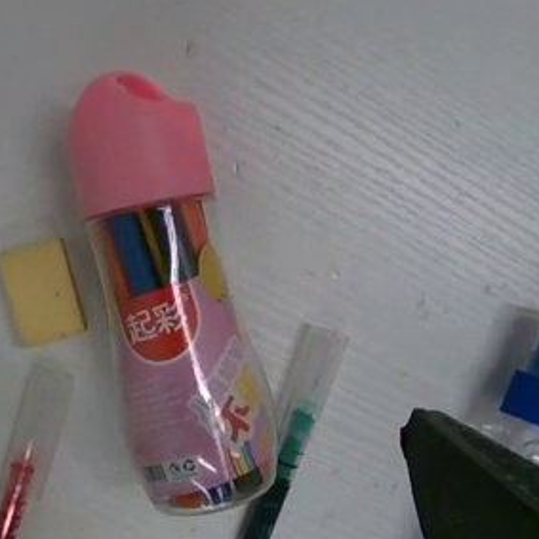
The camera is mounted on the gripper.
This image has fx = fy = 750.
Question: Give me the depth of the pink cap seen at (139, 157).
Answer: About 21.1 centimetres.

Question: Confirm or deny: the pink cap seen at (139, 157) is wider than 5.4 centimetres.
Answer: Nope.

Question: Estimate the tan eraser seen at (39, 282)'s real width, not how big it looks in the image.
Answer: About 2.2 centimetres.

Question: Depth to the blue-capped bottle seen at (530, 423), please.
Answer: About 25.3 centimetres.

